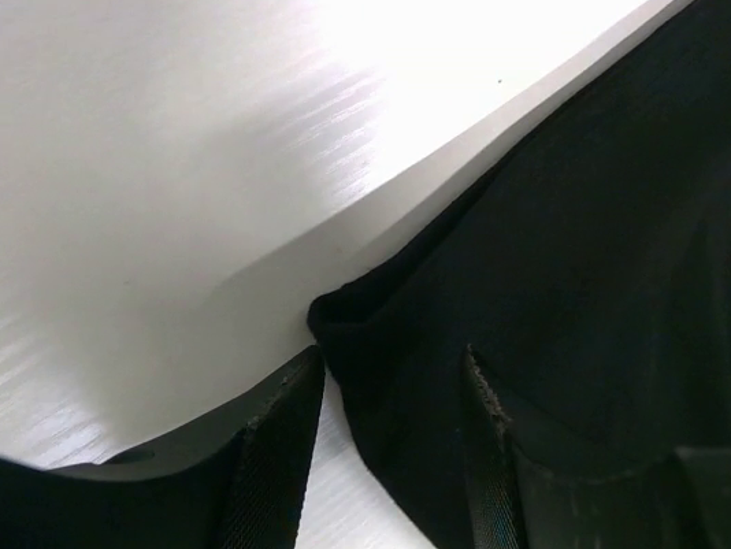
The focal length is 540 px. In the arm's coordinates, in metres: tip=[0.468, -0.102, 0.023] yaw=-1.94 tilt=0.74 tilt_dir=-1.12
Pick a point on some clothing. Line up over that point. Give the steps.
Clothing: at (655, 234)
Where the gripper would land: (369, 340)
Error right in the picture ≈ 0.130 m
Error up in the picture ≈ 0.015 m
Picture right, in the arm's axes = (cos(yaw), sin(yaw)) = (cos(-1.94), sin(-1.94)) = (-0.361, -0.933)
Picture up, in the arm's axes = (-sin(yaw), cos(yaw)) = (0.933, -0.361)
Move = error right × picture right + error up × picture up = 0.130 × (-0.361, -0.933) + 0.015 × (0.933, -0.361) = (-0.033, -0.127) m
Goal = tip + move = (0.468, -0.102) + (-0.033, -0.127) = (0.435, -0.229) m
Distance to move = √((-0.033)² + (-0.127)²) = 0.131 m
Already lined up (within 0.02 m)? 0.131 ≥ 0.02, so no
